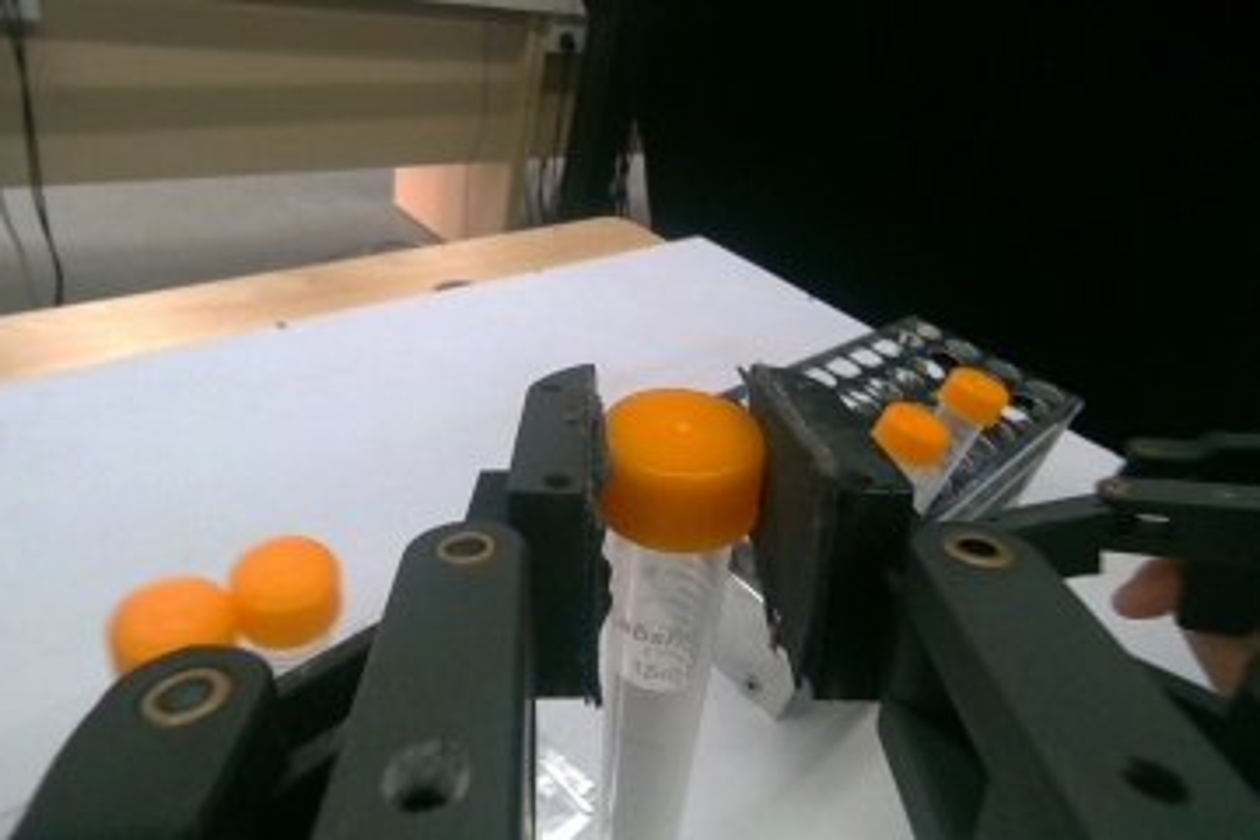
### What width must the gripper clear to close on the smooth orange screw cap at (281, 579)?
About 0.8 inches.

### Depth reading at the smooth orange screw cap at (281, 579)?
About 5.8 inches.

